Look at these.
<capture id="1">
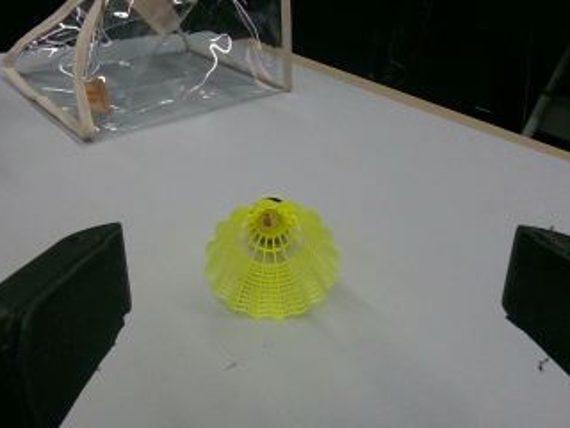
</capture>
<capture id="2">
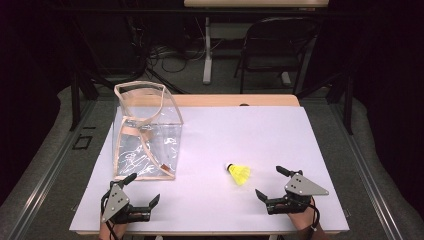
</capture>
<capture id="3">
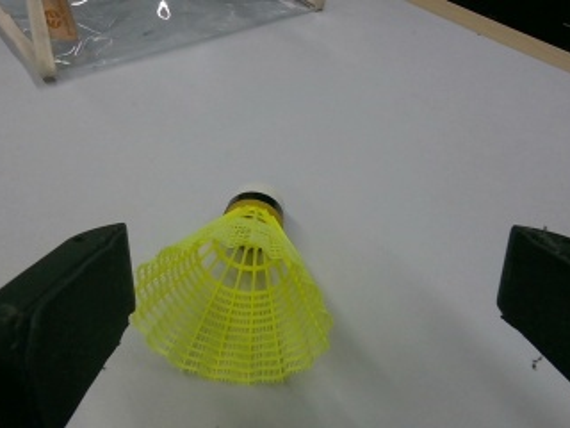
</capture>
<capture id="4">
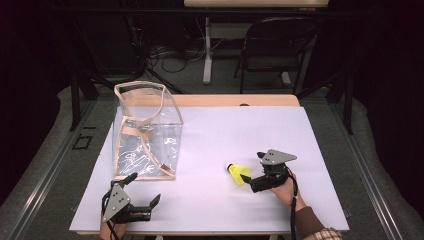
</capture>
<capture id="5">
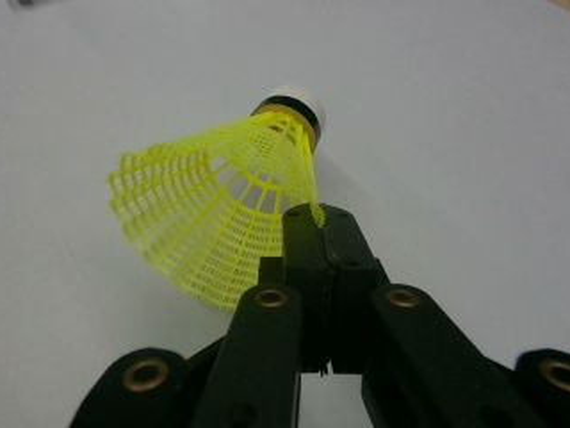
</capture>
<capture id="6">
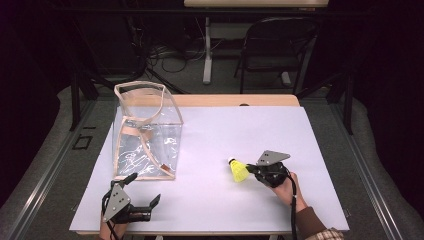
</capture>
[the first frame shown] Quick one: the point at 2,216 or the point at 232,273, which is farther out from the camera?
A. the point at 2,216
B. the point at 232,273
A
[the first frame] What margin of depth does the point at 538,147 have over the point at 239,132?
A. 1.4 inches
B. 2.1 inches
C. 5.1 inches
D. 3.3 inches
D
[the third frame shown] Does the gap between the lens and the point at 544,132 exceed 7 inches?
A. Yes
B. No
A
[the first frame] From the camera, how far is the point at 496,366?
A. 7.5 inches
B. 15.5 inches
A
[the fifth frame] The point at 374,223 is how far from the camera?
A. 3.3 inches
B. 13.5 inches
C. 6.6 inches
C
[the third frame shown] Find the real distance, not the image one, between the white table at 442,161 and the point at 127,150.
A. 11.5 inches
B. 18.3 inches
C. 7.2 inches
C
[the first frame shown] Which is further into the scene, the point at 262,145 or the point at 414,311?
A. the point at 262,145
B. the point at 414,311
A
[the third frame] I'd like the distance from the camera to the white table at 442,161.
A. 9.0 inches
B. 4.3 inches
A
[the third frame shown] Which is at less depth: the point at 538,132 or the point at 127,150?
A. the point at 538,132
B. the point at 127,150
B
